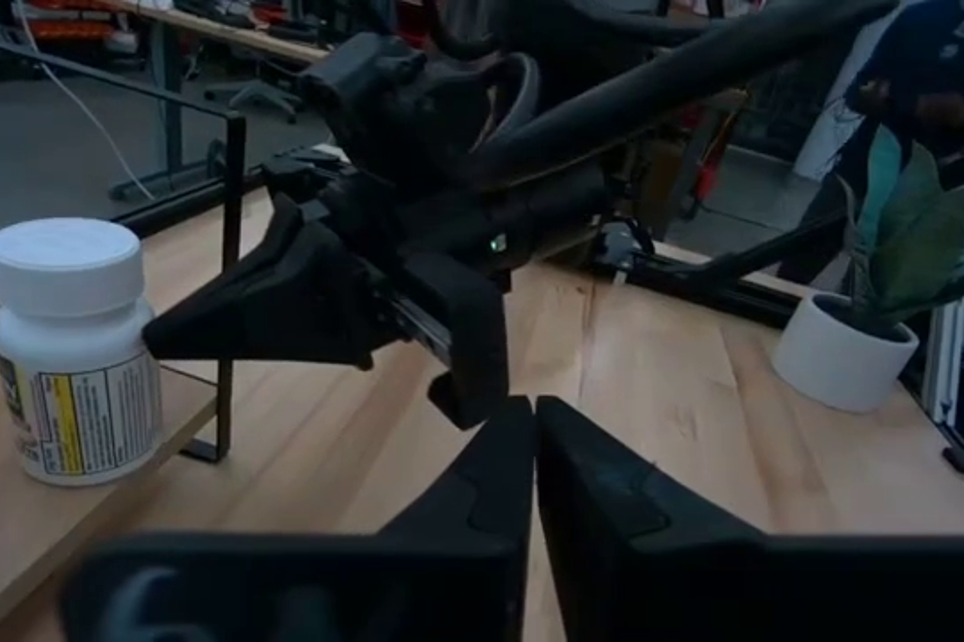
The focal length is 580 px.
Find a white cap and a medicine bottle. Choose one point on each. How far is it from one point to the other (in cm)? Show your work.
White cap: pixel (63, 261), depth ≈ 18.2 cm
Medicine bottle: pixel (79, 371), depth ≈ 19.6 cm
Gap across the image ≈ 3.7 cm
Depth gap = 19.6 - 18.2 = 1.4 cm
Distance = √(gap across the image² + depth gap²) = √(3.7² + 1.4²) = 4.0 cm
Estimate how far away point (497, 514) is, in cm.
6.3
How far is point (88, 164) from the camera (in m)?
2.553
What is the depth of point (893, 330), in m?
0.517
